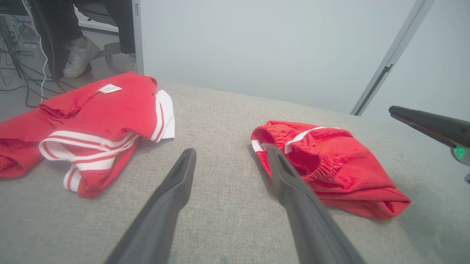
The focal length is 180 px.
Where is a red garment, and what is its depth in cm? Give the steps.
Position in the image: (338, 167)
Opposite edges: (258, 126), (407, 205)
Size in the image = sqrt((407 - 258)^2 + (205 - 126)^2) = 169 px
Actual size ≈ 20.5 cm
Depth = focal length * actual size / size in the image = 180 * 20.5 / 169 = 21.8 cm
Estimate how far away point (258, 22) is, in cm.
63.9
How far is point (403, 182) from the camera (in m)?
0.288
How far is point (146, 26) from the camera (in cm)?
64.9
